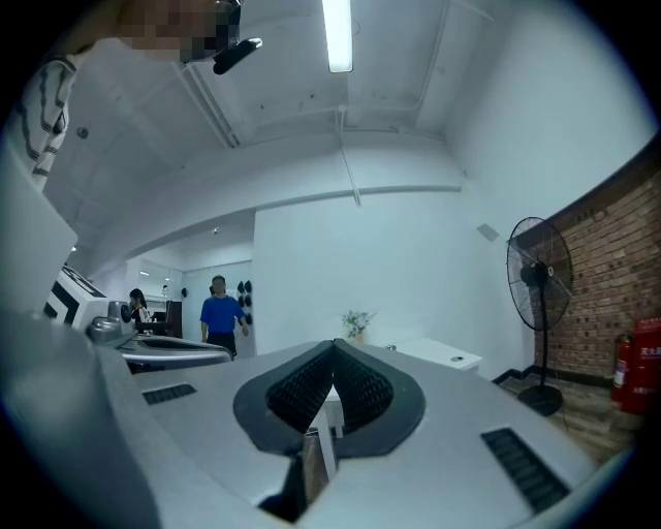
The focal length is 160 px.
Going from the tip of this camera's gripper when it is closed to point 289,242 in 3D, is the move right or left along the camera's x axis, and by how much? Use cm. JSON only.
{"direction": "left", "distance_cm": 36.6}

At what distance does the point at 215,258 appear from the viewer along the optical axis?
129.57 inches

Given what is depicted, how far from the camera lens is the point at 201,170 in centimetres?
173.7

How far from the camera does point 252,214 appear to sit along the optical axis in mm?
1549

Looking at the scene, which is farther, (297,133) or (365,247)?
(297,133)

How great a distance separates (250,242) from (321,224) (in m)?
2.58

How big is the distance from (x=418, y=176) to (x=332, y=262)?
1300mm

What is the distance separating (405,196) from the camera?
4.588ft

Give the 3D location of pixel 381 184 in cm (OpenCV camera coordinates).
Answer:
(49.2, -77.7, 138.9)

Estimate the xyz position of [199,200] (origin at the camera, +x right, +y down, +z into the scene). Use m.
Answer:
(-1.684, -0.808, 1.571)

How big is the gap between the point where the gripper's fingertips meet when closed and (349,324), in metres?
0.97

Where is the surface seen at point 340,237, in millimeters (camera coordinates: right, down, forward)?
(79, -232, 1336)

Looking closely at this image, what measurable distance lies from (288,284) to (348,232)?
677 mm

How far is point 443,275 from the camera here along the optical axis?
1176 mm

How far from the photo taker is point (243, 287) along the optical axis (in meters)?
3.54

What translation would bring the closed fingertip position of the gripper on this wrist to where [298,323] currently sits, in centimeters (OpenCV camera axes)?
(-24.8, 42.4, 107.3)

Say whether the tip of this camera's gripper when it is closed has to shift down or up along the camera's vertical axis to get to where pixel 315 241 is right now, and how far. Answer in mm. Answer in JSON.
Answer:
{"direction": "up", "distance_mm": 251}

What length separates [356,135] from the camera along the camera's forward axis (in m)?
1.61

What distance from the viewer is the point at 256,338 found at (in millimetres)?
1176

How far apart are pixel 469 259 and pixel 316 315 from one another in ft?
4.86

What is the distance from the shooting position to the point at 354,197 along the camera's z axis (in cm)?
142.3

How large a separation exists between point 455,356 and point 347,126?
2.46m

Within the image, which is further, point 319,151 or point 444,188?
point 319,151

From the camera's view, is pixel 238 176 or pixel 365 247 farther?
pixel 238 176

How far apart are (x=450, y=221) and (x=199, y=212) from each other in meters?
2.81

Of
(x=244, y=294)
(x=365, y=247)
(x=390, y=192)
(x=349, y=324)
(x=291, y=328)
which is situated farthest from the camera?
(x=244, y=294)

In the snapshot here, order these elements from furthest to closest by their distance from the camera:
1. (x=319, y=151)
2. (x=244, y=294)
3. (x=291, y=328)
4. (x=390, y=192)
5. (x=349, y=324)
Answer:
(x=244, y=294)
(x=319, y=151)
(x=390, y=192)
(x=291, y=328)
(x=349, y=324)
